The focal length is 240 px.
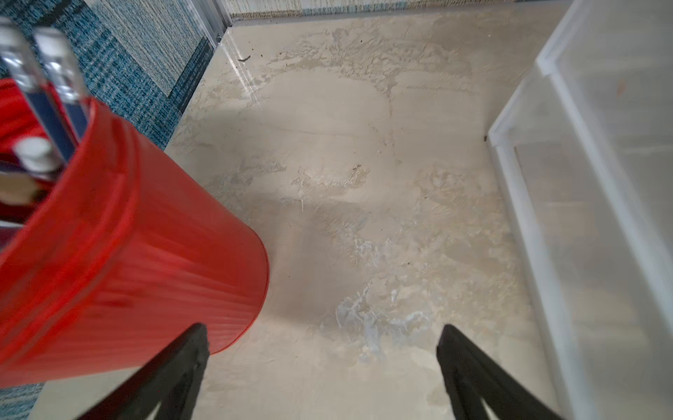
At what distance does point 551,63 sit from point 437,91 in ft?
0.368

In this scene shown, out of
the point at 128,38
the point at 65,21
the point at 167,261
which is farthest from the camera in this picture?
the point at 128,38

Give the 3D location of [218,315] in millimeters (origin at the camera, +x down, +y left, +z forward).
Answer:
(62, 64, 140)

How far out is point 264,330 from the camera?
0.184 metres

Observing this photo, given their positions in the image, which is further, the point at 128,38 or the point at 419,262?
the point at 128,38

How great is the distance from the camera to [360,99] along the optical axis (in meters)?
0.264

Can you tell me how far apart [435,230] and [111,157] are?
0.200 m

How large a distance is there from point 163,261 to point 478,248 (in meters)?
0.203

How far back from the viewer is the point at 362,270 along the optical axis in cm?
19.0

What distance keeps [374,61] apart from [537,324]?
0.282 metres

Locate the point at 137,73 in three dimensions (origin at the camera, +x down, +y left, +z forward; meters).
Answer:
(-0.155, 0.238, 0.297)

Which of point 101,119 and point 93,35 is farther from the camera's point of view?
point 93,35

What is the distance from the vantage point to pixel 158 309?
0.099 metres

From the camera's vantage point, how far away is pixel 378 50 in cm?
29.1

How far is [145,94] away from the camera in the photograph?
309mm

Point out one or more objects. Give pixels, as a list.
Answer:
- drawer chest (600,182)

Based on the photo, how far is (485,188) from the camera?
19.9cm

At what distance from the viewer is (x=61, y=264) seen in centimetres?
6.4
